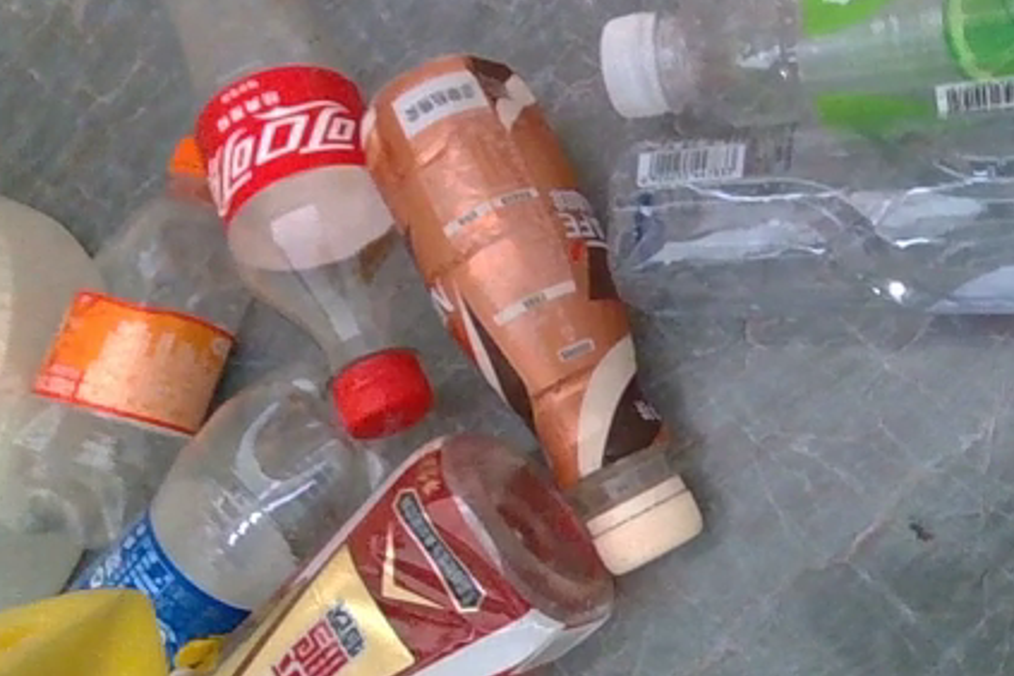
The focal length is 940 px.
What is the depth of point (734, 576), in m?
0.284
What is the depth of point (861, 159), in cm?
24.7
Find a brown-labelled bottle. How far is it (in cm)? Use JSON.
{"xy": [516, 281], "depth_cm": 27.3}
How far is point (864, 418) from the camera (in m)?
0.281
